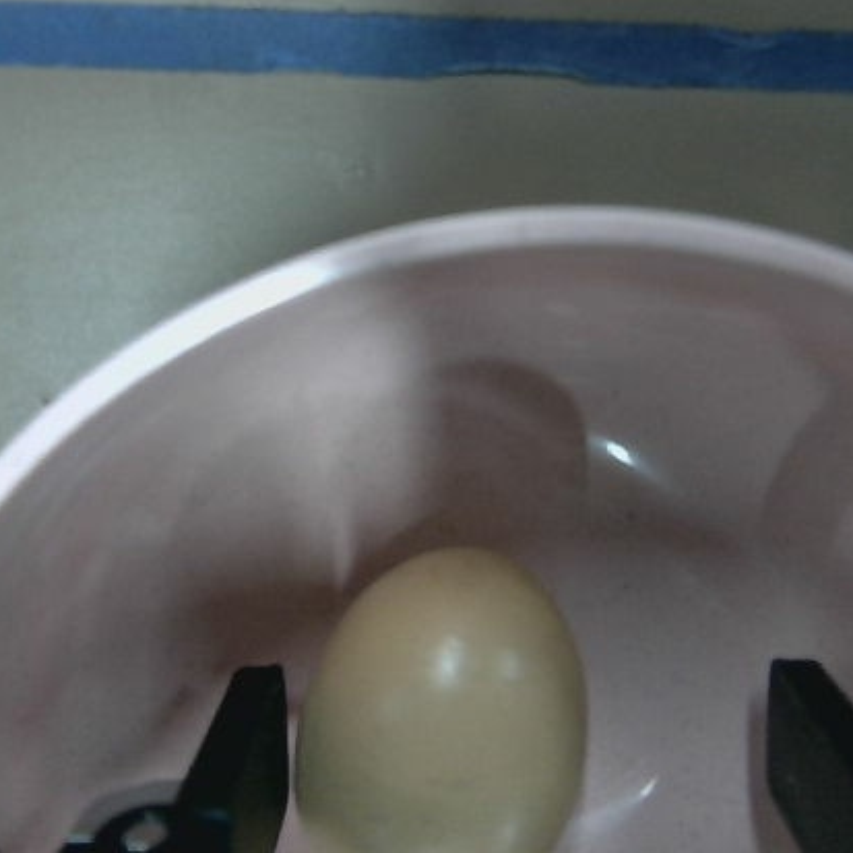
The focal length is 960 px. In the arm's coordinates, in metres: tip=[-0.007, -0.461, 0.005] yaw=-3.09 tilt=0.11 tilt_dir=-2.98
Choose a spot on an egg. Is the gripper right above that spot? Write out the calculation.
Egg: pixel (443, 709)
Spot straight below the gripper: (521, 704)
Offset right in the image ≈ -0.015 m
Offset up in the image ≈ 0.014 m
Image right, in the arm's axes = (cos(yaw), sin(yaw)) = (cos(-3.09), sin(-3.09)) = (-0.999, -0.052)
Image up, in the arm's axes = (-sin(yaw), cos(yaw)) = (0.052, -0.999)
Move = offset right × image right + offset up × image up = -0.015 × (-0.999, -0.052) + 0.014 × (0.052, -0.999) = (0.016, -0.013) m
Goal = tip + move = (-0.007, -0.461) + (0.016, -0.013) = (0.009, -0.474) m
Length of the move = √(0.016² + (-0.013)²) = 0.021 m
Lined up (within 0.02 m)? 0.021 ≥ 0.02, so no
